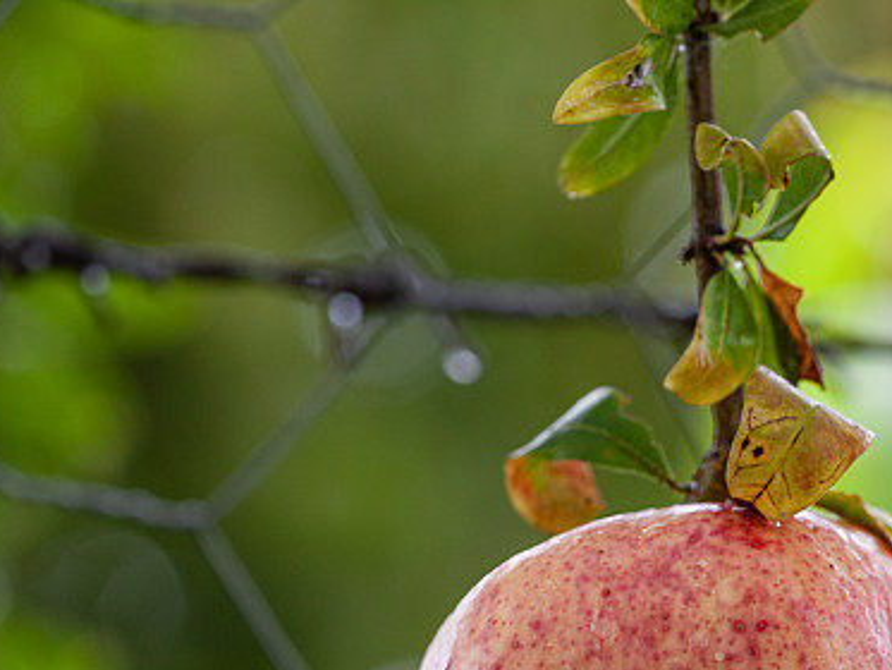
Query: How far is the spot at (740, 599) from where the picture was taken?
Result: Approximately 34.6 cm
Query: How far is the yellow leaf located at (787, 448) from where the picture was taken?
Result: Approximately 34.5 cm
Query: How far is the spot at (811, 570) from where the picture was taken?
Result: Approximately 35.4 cm
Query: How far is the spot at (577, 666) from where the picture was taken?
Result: Approximately 34.5 cm
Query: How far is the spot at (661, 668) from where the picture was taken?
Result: Approximately 34.3 cm
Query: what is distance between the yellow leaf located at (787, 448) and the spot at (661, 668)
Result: Approximately 3.2 cm
